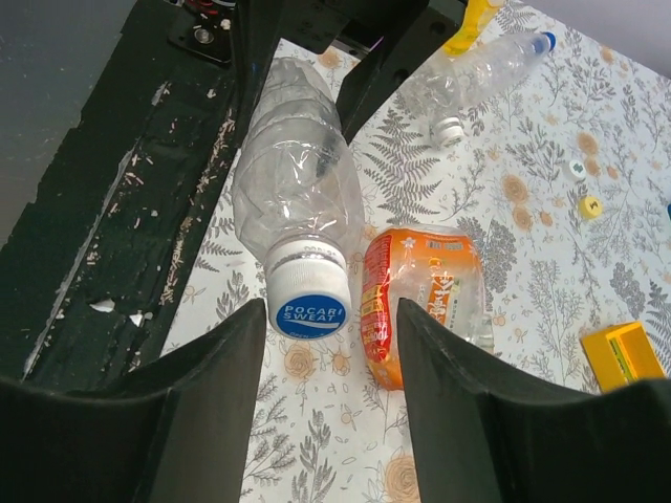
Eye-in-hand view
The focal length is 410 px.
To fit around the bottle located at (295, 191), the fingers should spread 6cm.
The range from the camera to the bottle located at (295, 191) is 17cm.
